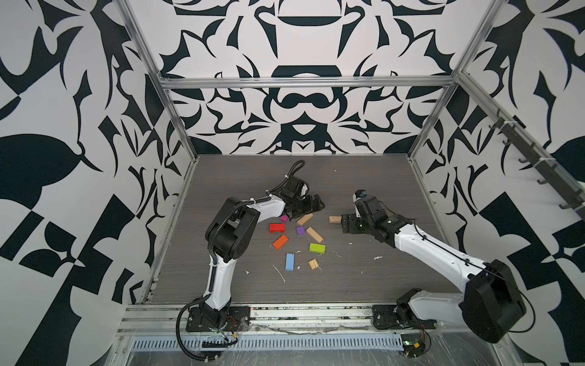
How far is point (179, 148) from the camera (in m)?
1.16
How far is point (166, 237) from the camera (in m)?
0.99
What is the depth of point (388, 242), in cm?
61.0
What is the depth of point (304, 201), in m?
0.90
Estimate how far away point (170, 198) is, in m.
1.05
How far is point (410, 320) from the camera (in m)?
0.66
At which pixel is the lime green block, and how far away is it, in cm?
(315, 247), 90.0 cm
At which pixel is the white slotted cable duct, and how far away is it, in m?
(364, 342), 0.719 m
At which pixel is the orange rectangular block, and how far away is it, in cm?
(283, 239), 92.2 cm
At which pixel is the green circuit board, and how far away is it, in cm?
(414, 345), 71.2 cm
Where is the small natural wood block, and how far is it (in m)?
(313, 263), 0.860 m
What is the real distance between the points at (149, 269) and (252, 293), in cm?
43.5
